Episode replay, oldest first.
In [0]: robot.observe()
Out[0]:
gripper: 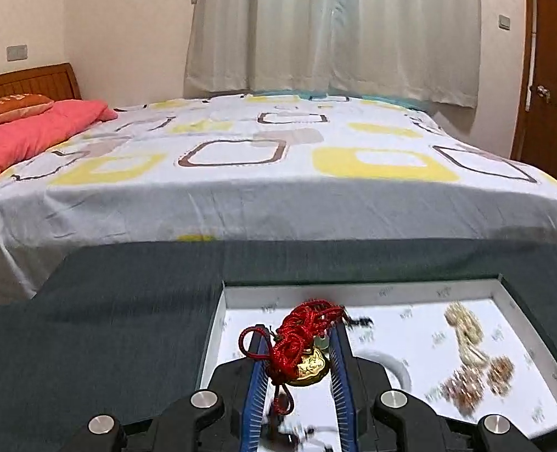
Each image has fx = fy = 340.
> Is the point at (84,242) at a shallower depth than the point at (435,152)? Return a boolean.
true
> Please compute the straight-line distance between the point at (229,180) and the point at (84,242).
0.295 metres
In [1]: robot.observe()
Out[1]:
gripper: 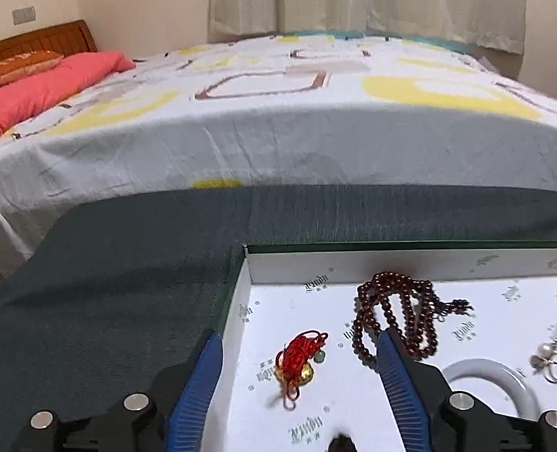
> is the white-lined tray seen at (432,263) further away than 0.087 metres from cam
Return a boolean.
true
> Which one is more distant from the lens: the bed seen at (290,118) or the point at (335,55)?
the point at (335,55)
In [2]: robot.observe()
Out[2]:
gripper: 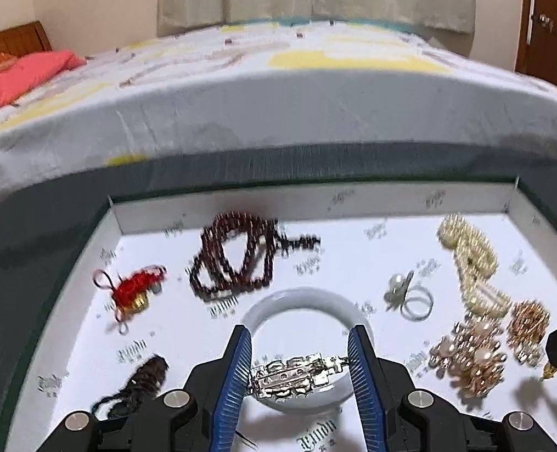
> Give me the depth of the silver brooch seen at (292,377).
0.125 metres
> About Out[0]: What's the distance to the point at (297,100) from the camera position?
1.572 metres
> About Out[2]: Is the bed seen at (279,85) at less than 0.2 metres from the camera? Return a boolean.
false
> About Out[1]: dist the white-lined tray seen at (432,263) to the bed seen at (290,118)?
0.251 metres
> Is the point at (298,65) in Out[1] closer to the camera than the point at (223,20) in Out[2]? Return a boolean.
true
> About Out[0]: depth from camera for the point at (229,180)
0.541 metres
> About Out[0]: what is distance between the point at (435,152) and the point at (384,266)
0.406 metres
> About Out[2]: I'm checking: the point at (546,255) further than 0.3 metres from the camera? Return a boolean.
false
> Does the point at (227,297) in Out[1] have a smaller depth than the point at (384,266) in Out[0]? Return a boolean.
true
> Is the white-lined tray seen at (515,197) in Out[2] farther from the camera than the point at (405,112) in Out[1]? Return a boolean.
false
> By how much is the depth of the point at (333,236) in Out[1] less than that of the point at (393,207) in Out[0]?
0.216 metres
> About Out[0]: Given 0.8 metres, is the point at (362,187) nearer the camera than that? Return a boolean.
true
